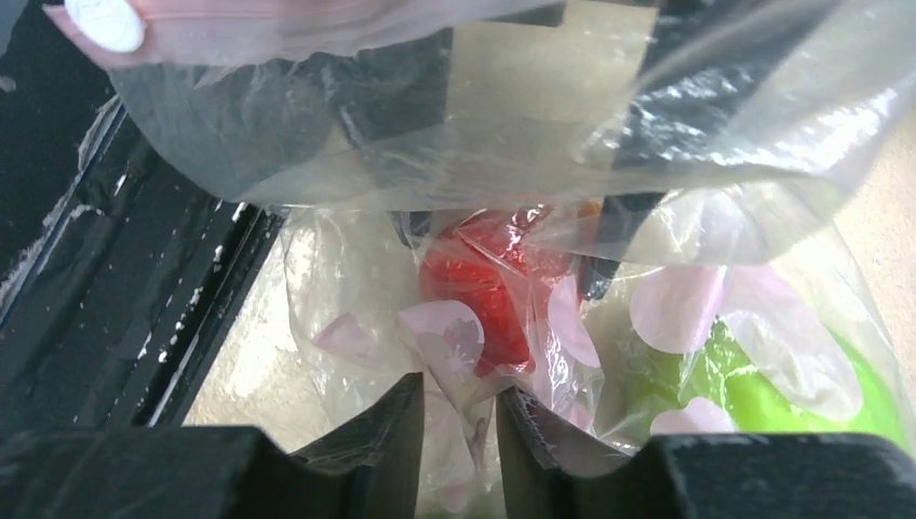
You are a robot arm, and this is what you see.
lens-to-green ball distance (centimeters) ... 16
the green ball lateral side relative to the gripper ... right
